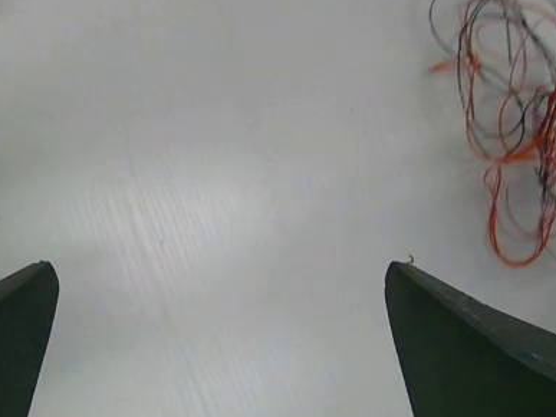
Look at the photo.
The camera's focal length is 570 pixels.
Operator: Looking at this photo, would you say point (x=487, y=104) is nearer to the camera than point (x=246, y=243)? (yes/no)
Robot: No
Operator: Looking at this photo, would you say point (x=22, y=19) is nearer to the camera than point (x=493, y=214)? (yes/no)
Robot: Yes
Operator: Looking at this photo, would you say point (x=272, y=29) is nearer to the camera than point (x=15, y=237)? (yes/no)
Robot: No
Operator: Point (x=160, y=354) — depth, in cm? Reply in plain English.
Robot: The camera is 37.6 cm from point (x=160, y=354).
Operator: Between point (x=272, y=29) and point (x=493, y=214), what's the distance, in cm? Reply in plain English.
Robot: That's roughly 25.2 cm.
Operator: Distance, point (x=22, y=19) to point (x=246, y=243), in cm? Reply in plain English.
Robot: That's roughly 21.4 cm.
